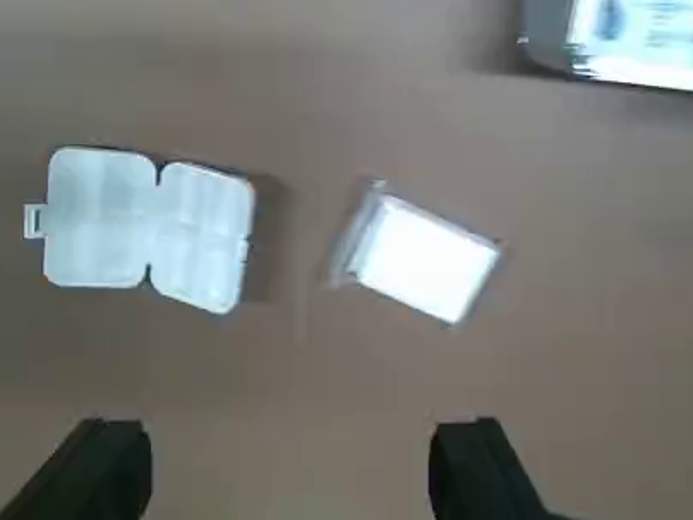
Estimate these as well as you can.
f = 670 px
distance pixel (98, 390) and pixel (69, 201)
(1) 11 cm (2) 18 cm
2
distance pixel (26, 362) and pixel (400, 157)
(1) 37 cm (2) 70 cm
1
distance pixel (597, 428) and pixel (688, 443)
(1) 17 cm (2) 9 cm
2
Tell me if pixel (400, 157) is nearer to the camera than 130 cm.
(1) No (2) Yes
2
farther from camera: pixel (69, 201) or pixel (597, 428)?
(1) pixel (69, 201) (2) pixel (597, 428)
2
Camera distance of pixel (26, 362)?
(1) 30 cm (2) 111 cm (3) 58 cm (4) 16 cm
3
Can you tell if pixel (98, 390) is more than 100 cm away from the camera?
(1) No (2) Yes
1
